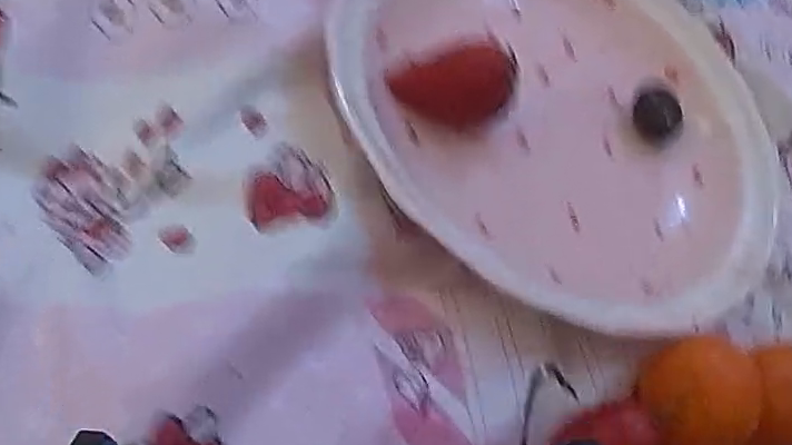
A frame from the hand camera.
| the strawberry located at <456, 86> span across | 31 millimetres |
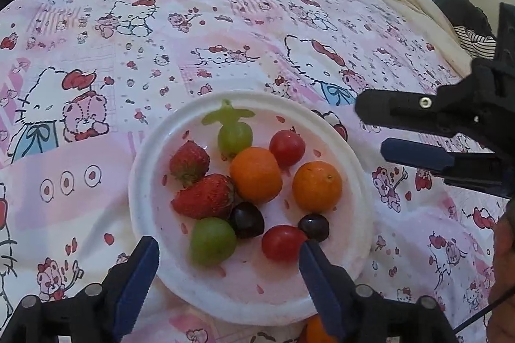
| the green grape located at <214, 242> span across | 30 millimetres |
